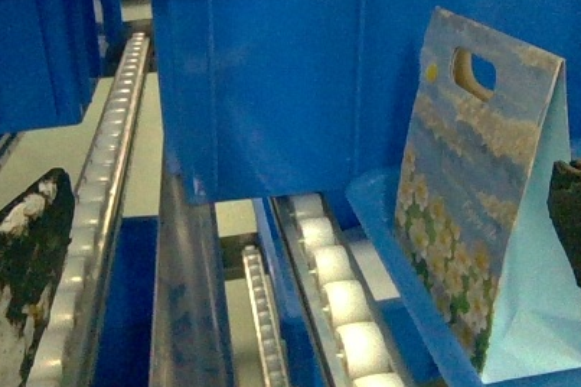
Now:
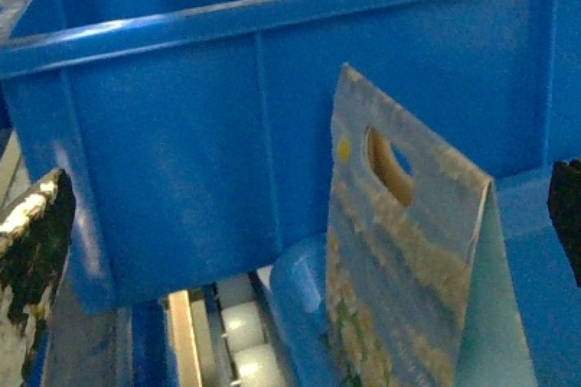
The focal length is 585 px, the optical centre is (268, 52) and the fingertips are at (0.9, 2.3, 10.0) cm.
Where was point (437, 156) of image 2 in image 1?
[518, 53]
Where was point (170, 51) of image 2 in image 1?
out of view
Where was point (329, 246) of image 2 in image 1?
[405, 160]
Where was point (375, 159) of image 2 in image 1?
[457, 78]
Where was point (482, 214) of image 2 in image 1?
[554, 86]
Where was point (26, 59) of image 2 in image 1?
out of view
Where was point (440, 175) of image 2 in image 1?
[521, 66]
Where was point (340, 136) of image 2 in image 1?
[429, 62]
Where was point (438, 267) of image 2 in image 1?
[513, 136]
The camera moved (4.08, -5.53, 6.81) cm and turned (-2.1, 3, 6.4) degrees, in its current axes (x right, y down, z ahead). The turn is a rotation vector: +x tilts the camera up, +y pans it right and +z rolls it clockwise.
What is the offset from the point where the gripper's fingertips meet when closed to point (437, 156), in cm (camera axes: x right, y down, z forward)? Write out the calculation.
Match in image 1: (518, 53)
Lens distortion: small
With the camera's turn undone = (518, 53) rotated by (2.1, -3, -6.4) degrees = (480, 6)
Disparity in y = 6 - 156 = -150 px
Pixels from centre = 6 - 52 = -46 px
Depth = (focal length · move down - pixels from centre · move ahead) / disparity = (585 · (-5.53) - (-46) · 6.81) / (-150) = (-3235.05 - (-313.26)) / (-150) = -2921.79 / (-150) = 19.5 cm
Right of the camera = (x - centre x) · depth / focal length = (437 - 268) · 19.5 / 585 = 5.6 cm
Down from the camera = (y - centre y) · depth / focal length = (156 - 52) · 19.5 / 585 = 3.5 cm
Offset = (right, down, depth) - fingertips = (5.6, 3.5, 19.5) - (0.9, 2.3, 10.0) = (4.7, 1.2, 9.5) cm
If I closed now, would that point be between the fingertips? no
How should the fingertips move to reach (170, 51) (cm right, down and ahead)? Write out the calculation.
Match in image 1: out of view, so can't triangulate
Depth by eye ≈ 29.8 cm
Right of the camera = (x - centre x) · depth / focal length = (170 - 268) · 29.8 / 585 = -5.0 cm
Down from the camera = (y - centre y) · depth / focal length = (51 - 52) · 29.8 / 585 = -0.1 cm
Offset = (right, down, depth) - fingertips = (-5.0, -0.1, 29.8) - (0.9, 2.3, 10.0) = (-5.9, -2.4, 19.8) cm
If I closed now, would that point be between the fingertips? no
